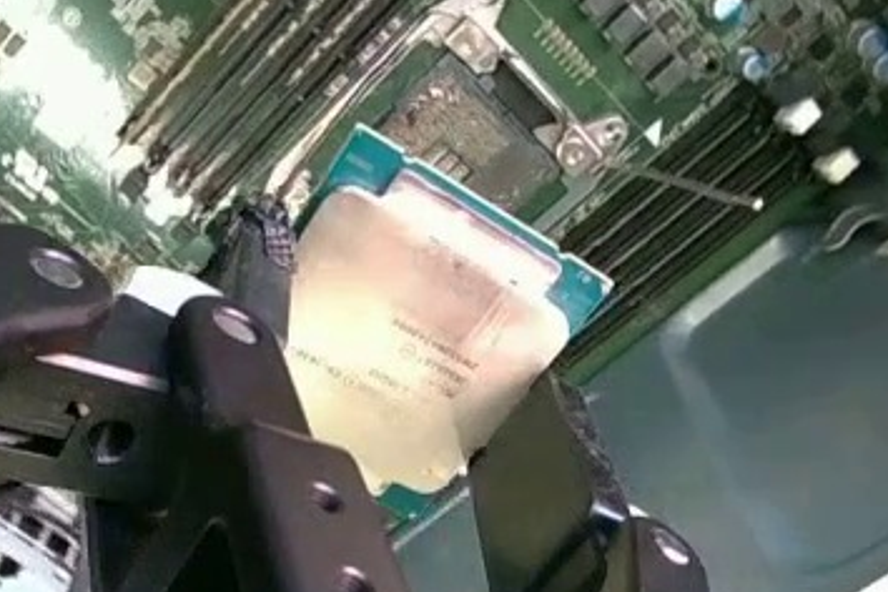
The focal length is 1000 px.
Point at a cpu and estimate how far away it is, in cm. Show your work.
Position in the image: (417, 339)
Opposite edges: (296, 260), (515, 401)
Apparent size = √((515 − 296)² + (401 − 260)²) = 260 px
Physical size ≈ 4.1 cm
Depth = focal length × physical size / apparent size = 1000 × 4.1 / 260 = 15.8 cm
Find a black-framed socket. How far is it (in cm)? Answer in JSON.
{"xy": [492, 111], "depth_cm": 29.6}
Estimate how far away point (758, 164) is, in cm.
30.3
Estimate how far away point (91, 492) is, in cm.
10.9
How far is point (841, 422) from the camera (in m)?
0.250
